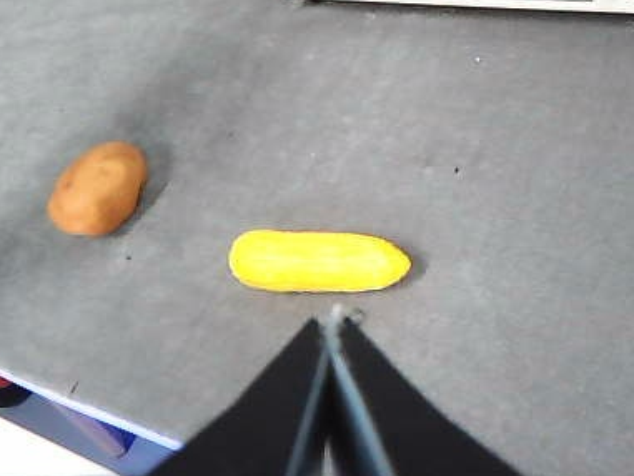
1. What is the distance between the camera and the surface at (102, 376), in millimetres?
573 mm
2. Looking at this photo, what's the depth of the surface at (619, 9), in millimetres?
548 mm
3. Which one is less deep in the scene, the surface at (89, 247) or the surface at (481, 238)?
the surface at (481, 238)
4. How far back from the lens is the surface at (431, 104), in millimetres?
605 mm
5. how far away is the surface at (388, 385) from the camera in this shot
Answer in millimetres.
105 mm
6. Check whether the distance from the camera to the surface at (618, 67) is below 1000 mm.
yes
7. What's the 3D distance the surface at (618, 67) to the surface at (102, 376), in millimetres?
453 mm
